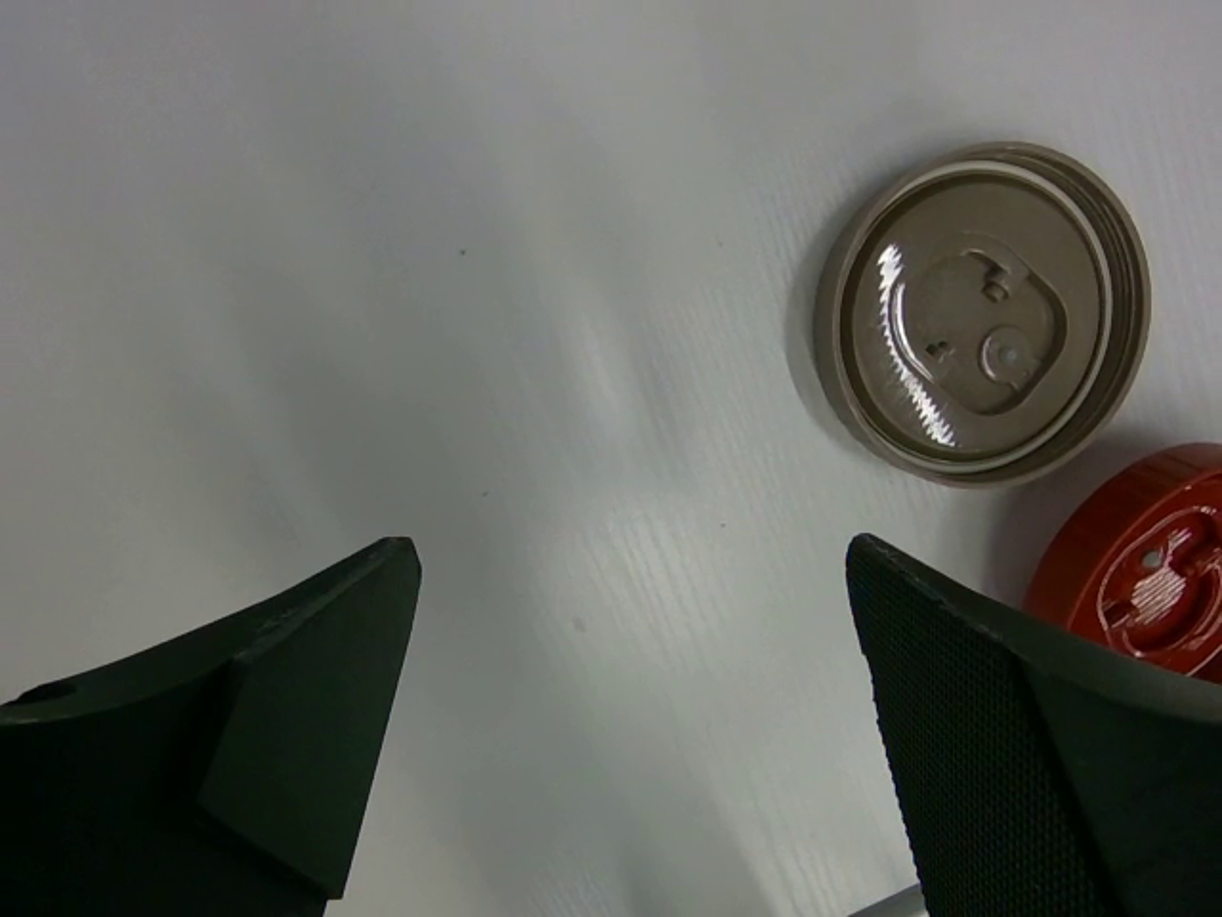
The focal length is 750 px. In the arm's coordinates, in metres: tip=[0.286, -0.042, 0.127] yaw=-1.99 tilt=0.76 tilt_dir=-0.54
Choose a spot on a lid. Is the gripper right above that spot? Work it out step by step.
Lid: at (982, 310)
Spot straight below the gripper: (592, 477)
Gap right in the image ≈ 0.138 m
Gap up in the image ≈ 0.057 m
Image right, in the arm's axes = (cos(yaw), sin(yaw)) = (cos(-1.99), sin(-1.99)) = (-0.407, -0.913)
Image up, in the arm's axes = (-sin(yaw), cos(yaw)) = (0.913, -0.407)
Move = gap right × image right + gap up × image up = 0.138 × (-0.407, -0.913) + 0.057 × (0.913, -0.407) = (-0.004, -0.149) m
Target = tip + move = (0.286, -0.042) + (-0.004, -0.149) = (0.282, -0.191) m
Length of the move = √((-0.004)² + (-0.149)²) = 0.149 m
Lined up (within 0.02 m)? 0.149 ≥ 0.02, so no
